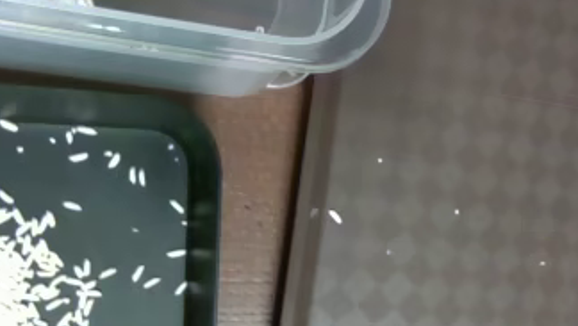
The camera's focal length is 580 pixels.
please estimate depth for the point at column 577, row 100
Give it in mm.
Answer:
269mm.
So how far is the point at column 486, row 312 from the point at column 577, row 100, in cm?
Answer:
11.2cm.
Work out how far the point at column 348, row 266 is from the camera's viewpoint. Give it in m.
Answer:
0.248m.
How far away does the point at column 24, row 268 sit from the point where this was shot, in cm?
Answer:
22.5cm.
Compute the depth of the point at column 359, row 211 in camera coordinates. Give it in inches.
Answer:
9.8in.
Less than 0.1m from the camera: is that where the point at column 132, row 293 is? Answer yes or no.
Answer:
No.
